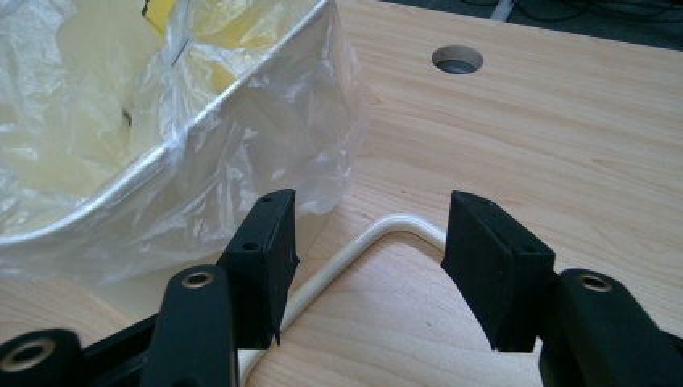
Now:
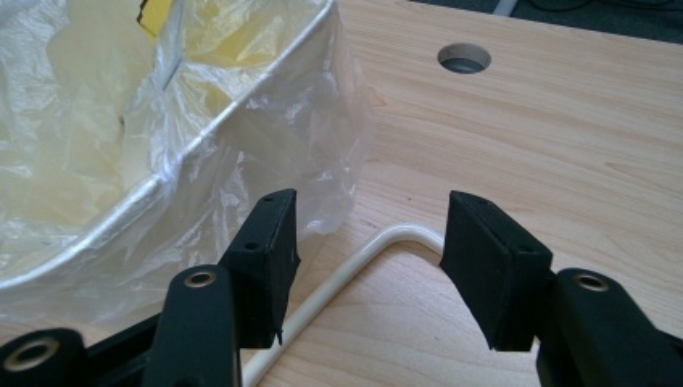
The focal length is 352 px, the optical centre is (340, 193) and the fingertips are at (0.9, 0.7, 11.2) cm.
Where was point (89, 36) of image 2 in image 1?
[95, 27]
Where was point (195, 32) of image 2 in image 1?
[202, 14]
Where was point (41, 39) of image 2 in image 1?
[50, 26]
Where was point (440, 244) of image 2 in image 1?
[436, 236]
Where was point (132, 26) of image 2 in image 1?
[137, 19]
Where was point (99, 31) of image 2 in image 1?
[104, 23]
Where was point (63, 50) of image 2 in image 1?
[71, 38]
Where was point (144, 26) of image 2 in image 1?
[148, 19]
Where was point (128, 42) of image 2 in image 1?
[132, 35]
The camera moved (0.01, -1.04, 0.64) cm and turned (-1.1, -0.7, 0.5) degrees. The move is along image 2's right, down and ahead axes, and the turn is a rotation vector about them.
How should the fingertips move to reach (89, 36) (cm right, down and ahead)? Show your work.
In image 1: (95, 27)
Lens distortion: small
Without the rotation = (95, 27) rotated by (1.1, 0.7, -0.5) degrees = (98, 22)
Parallax in y = 22 − 36 = -14 px
Pixels from centre = 22 − 193 = -171 px
Depth = (focal length × move down − pixels from centre × move ahead) / parallax = (352 × (-1.04) − (-171) × 0.64) / (-14) = (-366.08 − (-109.44)) / (-14) = -256.64 / (-14) = 18.3 cm
Right of the camera ≈ -13.2 cm
Down from the camera ≈ -8.3 cm
Offset = (right, down, depth) − fingertips = (-13.2, -8.3, 18.3) − (0.9, 0.7, 11.2) = (-14.1, -9.0, 7.1) cm
Between the fingers? no
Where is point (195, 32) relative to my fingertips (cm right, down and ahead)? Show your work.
In image 1: (202, 14)
Lens distortion: small
Without the rotation = (202, 14) rotated by (1.1, 0.7, -0.5) degrees = (204, 7)
Parallax in y = 7 − 32 = -25 px
Pixels from centre = 7 − 193 = -186 px
Depth = (focal length × move down − pixels from centre × move ahead) / parallax = (352 × (-1.04) − (-186) × 0.64) / (-25) = (-366.08 − (-119.04)) / (-25) = -247.04 / (-25) = 9.9 cm
Right of the camera = (x − centre x) × depth / focal length = (195 − 340) × 9.9 / 352 = -4.1 cm
Down from the camera = (y − centre y) × depth / focal length = (32 − 193) × 9.9 / 352 = -4.5 cm
Offset = (right, down, depth) − fingertips = (-4.1, -4.5, 9.9) − (0.9, 0.7, 11.2) = (-5.0, -5.2, -1.3) cm
Between the fingers? no
